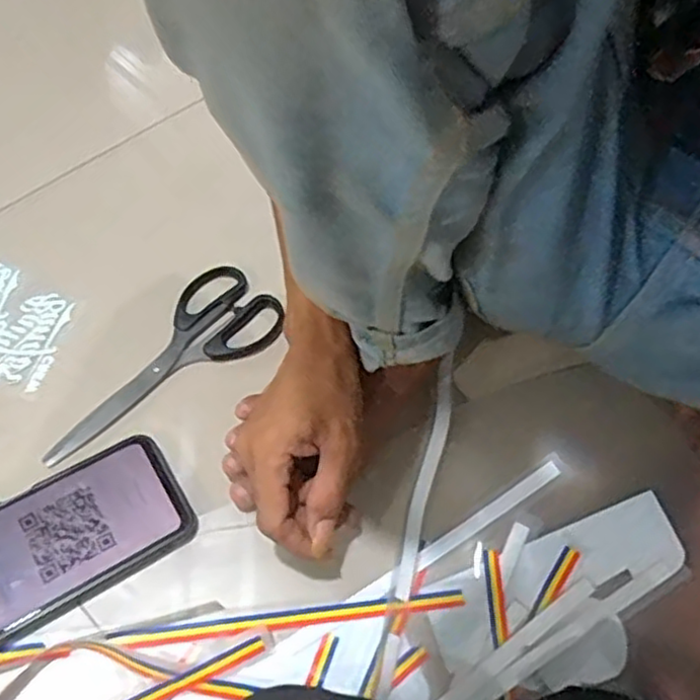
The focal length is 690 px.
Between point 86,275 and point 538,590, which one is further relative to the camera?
point 86,275

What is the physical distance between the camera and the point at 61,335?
515mm

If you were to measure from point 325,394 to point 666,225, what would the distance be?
8.02 inches

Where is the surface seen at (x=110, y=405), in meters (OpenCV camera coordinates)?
(-0.173, 0.040, 0.489)

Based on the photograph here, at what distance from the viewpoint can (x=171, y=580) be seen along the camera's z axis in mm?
435

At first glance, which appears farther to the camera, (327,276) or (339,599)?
(339,599)

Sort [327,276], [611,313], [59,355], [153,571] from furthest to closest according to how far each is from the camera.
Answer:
[59,355]
[153,571]
[611,313]
[327,276]

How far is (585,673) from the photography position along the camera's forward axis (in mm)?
434

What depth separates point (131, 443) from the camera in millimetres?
466

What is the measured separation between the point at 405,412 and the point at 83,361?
0.810 ft

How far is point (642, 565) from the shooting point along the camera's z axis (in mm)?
442

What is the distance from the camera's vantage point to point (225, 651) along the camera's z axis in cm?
41.0

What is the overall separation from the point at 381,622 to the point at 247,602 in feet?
0.276

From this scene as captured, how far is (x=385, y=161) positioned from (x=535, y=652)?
1.157 ft

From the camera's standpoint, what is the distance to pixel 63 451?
1.537 feet

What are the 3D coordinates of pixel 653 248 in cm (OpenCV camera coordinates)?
(15.8, -5.3, 36.5)

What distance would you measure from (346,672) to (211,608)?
3.56 inches

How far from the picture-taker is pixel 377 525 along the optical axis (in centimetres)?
46.8

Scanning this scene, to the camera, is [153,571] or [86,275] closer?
[153,571]

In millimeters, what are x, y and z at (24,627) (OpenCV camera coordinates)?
(-193, 165, 406)

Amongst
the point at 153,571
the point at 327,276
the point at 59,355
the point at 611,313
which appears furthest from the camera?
the point at 59,355

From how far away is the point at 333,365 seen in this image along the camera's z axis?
16.36 inches

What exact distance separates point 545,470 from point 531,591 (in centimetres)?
7.7
